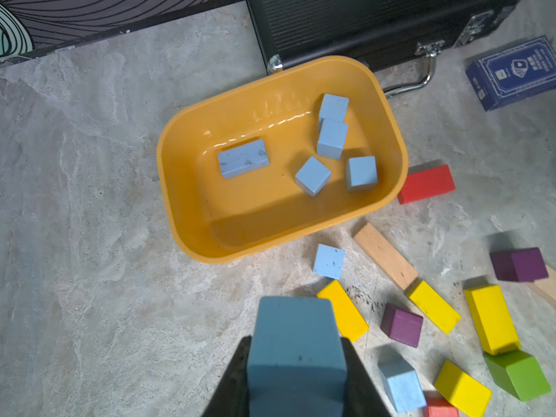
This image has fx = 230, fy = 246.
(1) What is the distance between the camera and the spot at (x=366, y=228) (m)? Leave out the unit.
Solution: 0.264
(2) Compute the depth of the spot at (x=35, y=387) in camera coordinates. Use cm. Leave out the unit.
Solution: 29.6
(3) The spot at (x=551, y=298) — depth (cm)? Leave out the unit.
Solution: 22.7
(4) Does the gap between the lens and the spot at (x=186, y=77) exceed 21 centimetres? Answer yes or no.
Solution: yes
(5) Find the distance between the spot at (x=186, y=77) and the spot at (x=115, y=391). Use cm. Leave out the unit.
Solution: 38.9
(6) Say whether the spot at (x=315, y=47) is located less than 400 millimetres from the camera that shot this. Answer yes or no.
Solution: yes
